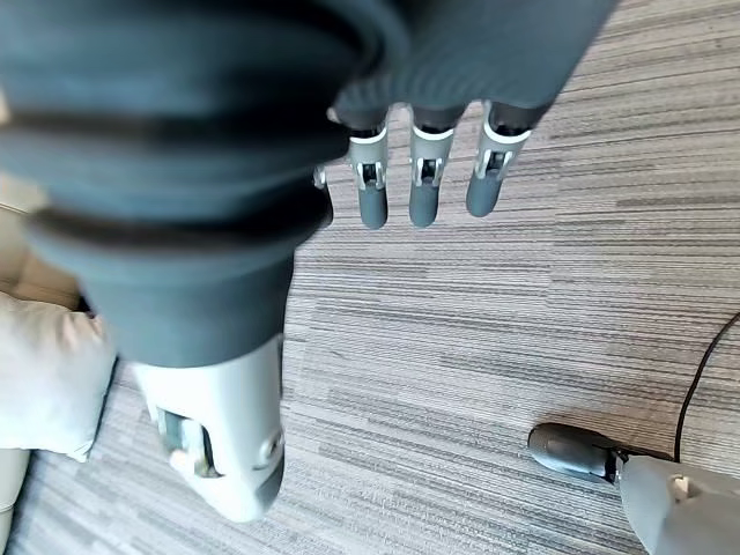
Relative to the camera, pixel (76, 349) sits at a depth of 95.9 centimetres.
Between pixel (357, 456) and pixel (412, 523), the distance is 13.8 centimetres.
Along the camera's viewing axis, pixel (689, 229) is 54.3 centimetres out.
Taking depth into account, pixel (16, 438) and pixel (134, 37) are 122.8 centimetres apart.
Looking through the camera, pixel (134, 37) is about 3.9 centimetres away.
Judging by eye, pixel (54, 152) is 4.7 centimetres from the camera.
The direct distance between pixel (76, 349) and pixel (689, 229) works out to 131.2 centimetres.
